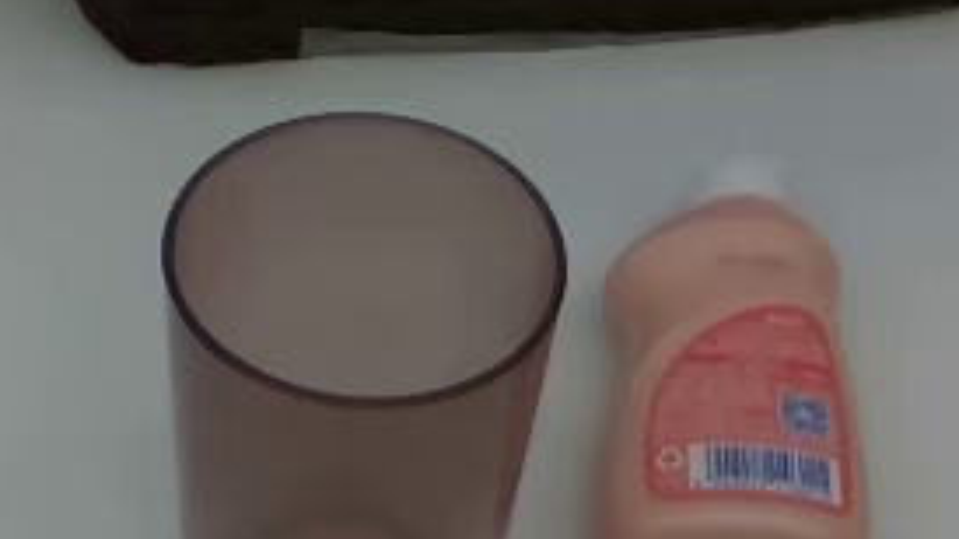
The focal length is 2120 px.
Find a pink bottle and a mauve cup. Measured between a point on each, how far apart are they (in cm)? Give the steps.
Pink bottle: pixel (733, 491), depth ≈ 41.6 cm
Mauve cup: pixel (362, 264), depth ≈ 37.6 cm
Difference in the image plane ≈ 8.3 cm
Depth difference = 41.6 - 37.6 = 4.0 cm
Total distance = sqrt(difference in the image plane^2 + depth difference^2) = sqrt(8.3^2 + 4.0^2) = 9.2 cm
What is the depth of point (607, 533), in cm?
42.8
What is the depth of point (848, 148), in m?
0.523
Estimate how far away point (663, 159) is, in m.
0.517
